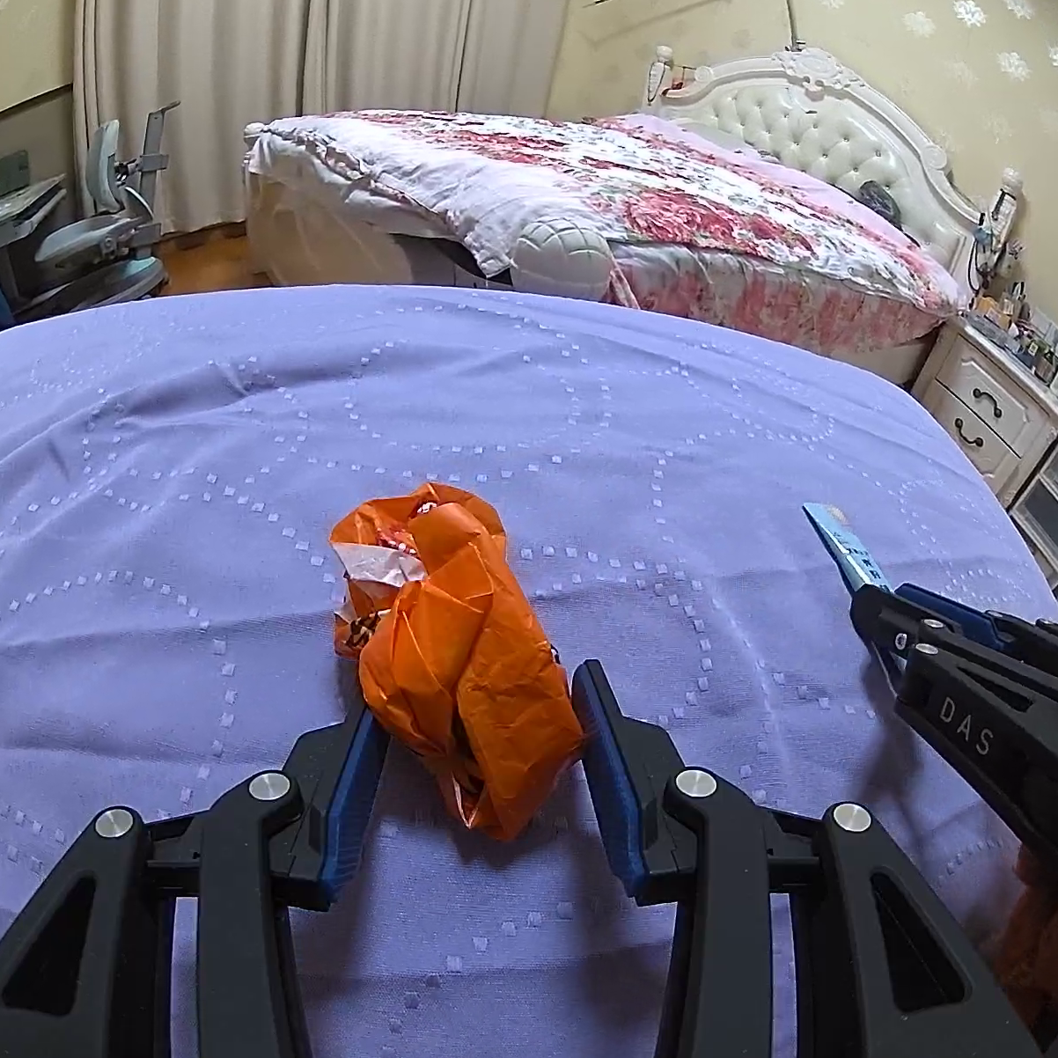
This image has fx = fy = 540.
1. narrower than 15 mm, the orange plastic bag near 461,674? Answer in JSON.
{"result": false}
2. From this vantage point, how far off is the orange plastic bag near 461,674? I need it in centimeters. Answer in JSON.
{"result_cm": 9.6}
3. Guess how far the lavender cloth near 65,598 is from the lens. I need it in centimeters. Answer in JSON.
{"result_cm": 13.4}
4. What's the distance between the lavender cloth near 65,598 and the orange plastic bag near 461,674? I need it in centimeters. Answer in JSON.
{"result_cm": 13.4}
